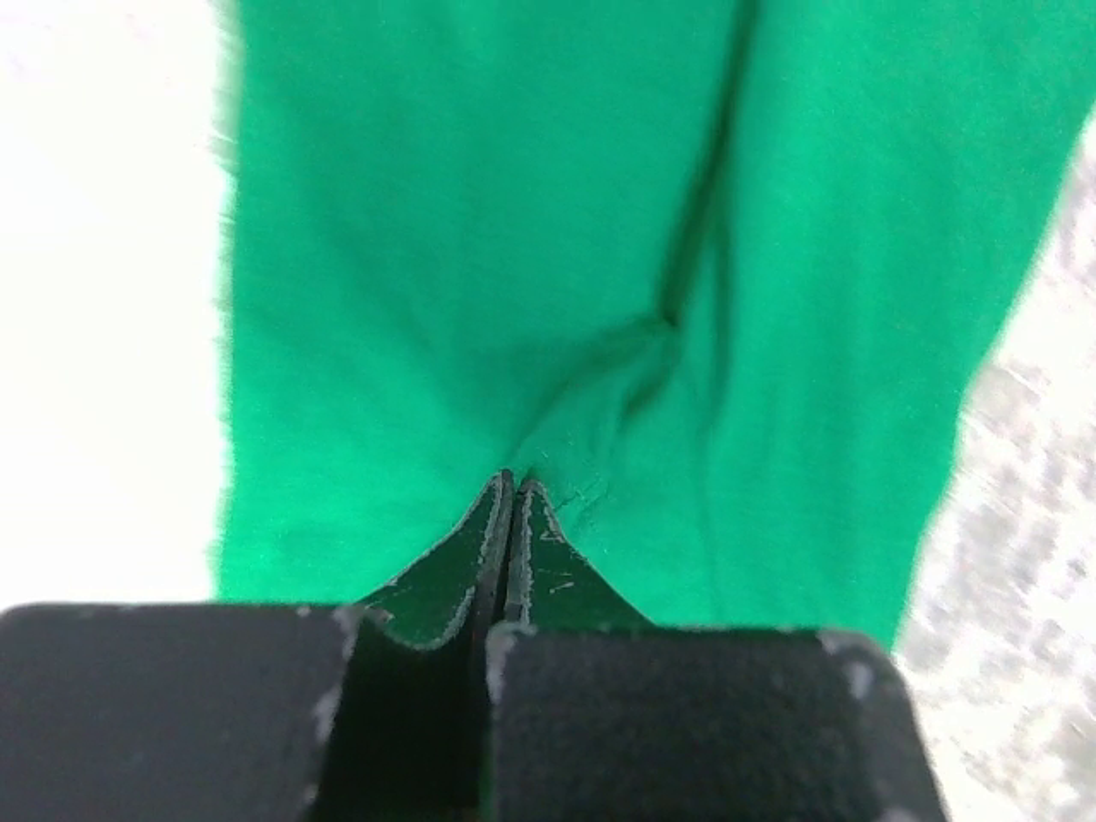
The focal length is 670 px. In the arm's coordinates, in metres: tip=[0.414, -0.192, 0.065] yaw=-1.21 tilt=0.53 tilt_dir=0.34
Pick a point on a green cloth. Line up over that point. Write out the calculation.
Green cloth: pixel (672, 257)
Going straight down, the gripper lands at: (525, 419)
Offset right in the image ≈ 0.040 m
Offset up in the image ≈ 0.047 m
Image right, in the arm's axes = (cos(yaw), sin(yaw)) = (cos(-1.21), sin(-1.21)) = (0.353, -0.936)
Image up, in the arm's axes = (-sin(yaw), cos(yaw)) = (0.936, 0.353)
Move = offset right · image right + offset up · image up = 0.040 · (0.353, -0.936) + 0.047 · (0.936, 0.353) = (0.058, -0.021) m
Goal = tip + move = (0.414, -0.192) + (0.058, -0.021) = (0.472, -0.213) m
Distance to move = √(0.058² + (-0.021)²) = 0.062 m
Lined up already (within 0.02 m)? 0.062 ≥ 0.02, so no
